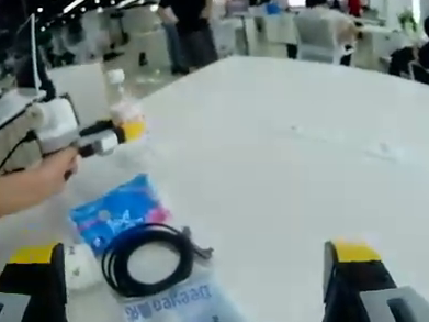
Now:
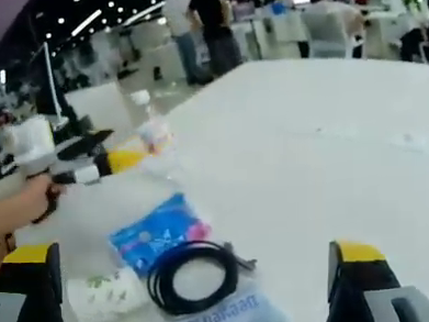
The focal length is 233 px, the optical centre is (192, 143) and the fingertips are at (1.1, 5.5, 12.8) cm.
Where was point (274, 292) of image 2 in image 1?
[230, 284]
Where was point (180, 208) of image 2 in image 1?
[142, 189]
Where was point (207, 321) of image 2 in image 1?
[157, 305]
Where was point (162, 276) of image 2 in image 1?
[118, 256]
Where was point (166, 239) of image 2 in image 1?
[125, 219]
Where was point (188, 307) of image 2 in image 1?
[140, 289]
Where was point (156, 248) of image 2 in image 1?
[114, 228]
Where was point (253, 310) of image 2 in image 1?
[205, 300]
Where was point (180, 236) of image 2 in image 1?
[139, 218]
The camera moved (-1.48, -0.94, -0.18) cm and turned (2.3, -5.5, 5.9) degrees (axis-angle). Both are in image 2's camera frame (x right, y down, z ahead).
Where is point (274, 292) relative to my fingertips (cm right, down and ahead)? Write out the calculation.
Match in image 1: (230, 284)
Lens distortion: too large to triangulate
Depth ~ 20.2 cm
Right of the camera ~ 8.9 cm
Down from the camera ~ 16.1 cm
From the fingertips = (right, down, depth) - fingertips = (8.9, 16.1, 20.2) - (1.1, 5.5, 12.8) = (7.8, 10.6, 7.4) cm
Between the fingers? no
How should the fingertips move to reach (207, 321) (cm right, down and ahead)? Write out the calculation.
Match in image 1: (157, 305)
Lens distortion: too large to triangulate
Depth ~ 18.2 cm
Right of the camera ~ 1.5 cm
Down from the camera ~ 17.7 cm
From the fingertips = (right, down, depth) - fingertips = (1.5, 17.7, 18.2) - (1.1, 5.5, 12.8) = (0.4, 12.2, 5.4) cm
Between the fingers? no
